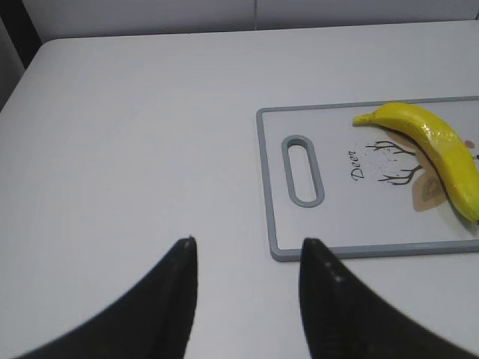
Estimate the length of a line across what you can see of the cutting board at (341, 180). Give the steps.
True span ≈ 20.0 cm
Edges: (263, 185), (437, 176)
Span in the image = sqrt((437 - 263)^2 + (185 - 176)^2) = 174 px
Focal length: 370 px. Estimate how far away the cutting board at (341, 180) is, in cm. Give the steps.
Distance = focal length * true span / span in the image = 370 * 20.0 / 174 = 42.5 cm
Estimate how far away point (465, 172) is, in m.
0.391
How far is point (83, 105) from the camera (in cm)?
55.6
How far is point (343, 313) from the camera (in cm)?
7.7
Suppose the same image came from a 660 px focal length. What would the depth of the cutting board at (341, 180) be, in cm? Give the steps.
Distance = focal length * true span / span in the image = 660 * 20.0 / 174 = 75.9 cm
